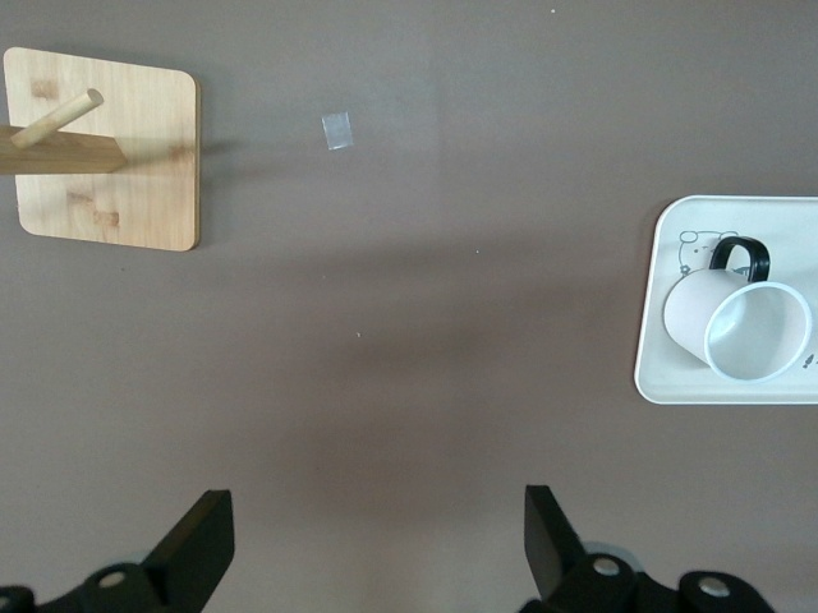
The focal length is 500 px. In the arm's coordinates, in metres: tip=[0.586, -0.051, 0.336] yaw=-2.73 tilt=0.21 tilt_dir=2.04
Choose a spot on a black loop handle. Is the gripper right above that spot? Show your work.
Black loop handle: at (759, 256)
Where the gripper would land: (398, 274)
Offset right in the picture ~ 0.312 m
Offset up in the picture ~ 0.027 m
Picture right, in the arm's axes = (cos(yaw), sin(yaw)) = (cos(-2.73), sin(-2.73)) = (-0.916, -0.400)
Picture up, in the arm's axes = (-sin(yaw), cos(yaw)) = (0.400, -0.916)
Move = offset right * picture right + offset up * picture up = 0.312 * (-0.916, -0.400) + 0.027 * (0.400, -0.916) = (-0.275, -0.150) m
Goal = tip + move = (0.586, -0.051) + (-0.275, -0.150) = (0.311, -0.201) m
Distance to move = sqrt((-0.275)**2 + (-0.150)**2) = 0.313 m
Lined up (within 0.02 m)? 0.313 >= 0.02, so no
